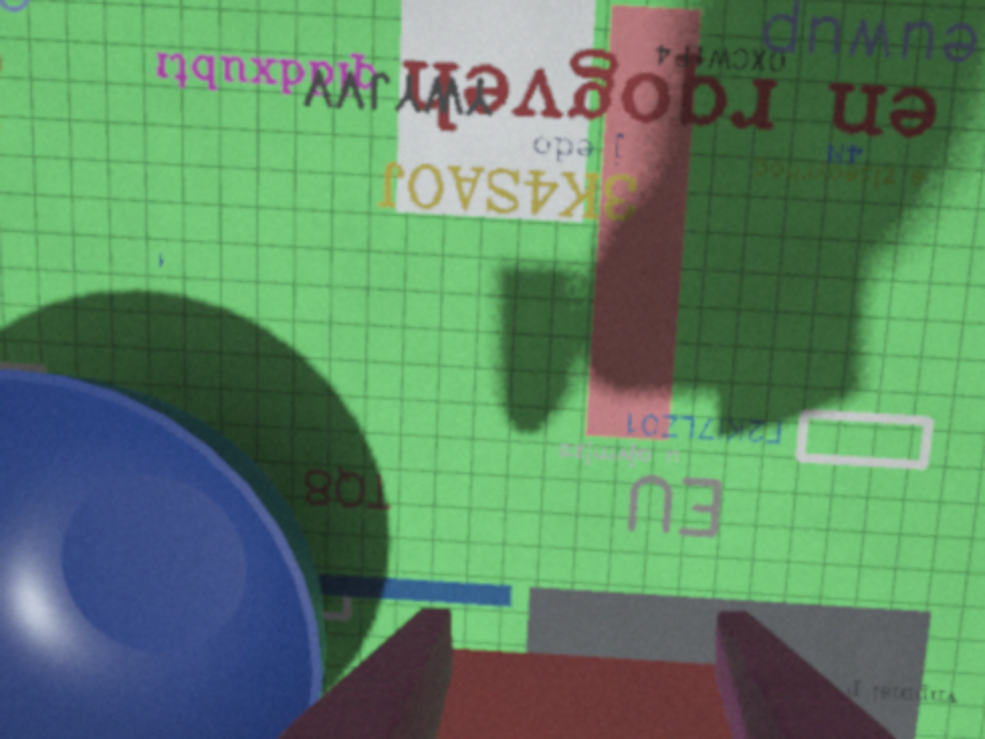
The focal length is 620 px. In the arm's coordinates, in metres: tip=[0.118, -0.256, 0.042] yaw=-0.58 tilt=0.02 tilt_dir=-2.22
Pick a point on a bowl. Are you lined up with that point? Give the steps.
Bowl: at (136, 624)
Going straight down, the gripper lands at: (580, 478)
Gap right in the picture ≈ -0.186 m
Gap up in the picture ≈ -0.065 m
Picture right, in the arm's axes = (cos(yaw), sin(yaw)) = (cos(-0.58), sin(-0.58)) = (0.836, -0.548)
Picture up, in the arm's axes = (-sin(yaw), cos(yaw)) = (0.548, 0.836)
Move = gap right · picture right + gap up · picture up = -0.186 · (0.836, -0.548) + (-0.065) · (0.548, 0.836) = (-0.191, 0.048) m
Goal = tip + move = (0.118, -0.256) + (-0.191, 0.048) = (-0.073, -0.208) m
Distance to move = √((-0.191)² + 0.048²) = 0.197 m
Lined up (within 0.02 m)? 0.197 ≥ 0.02, so no
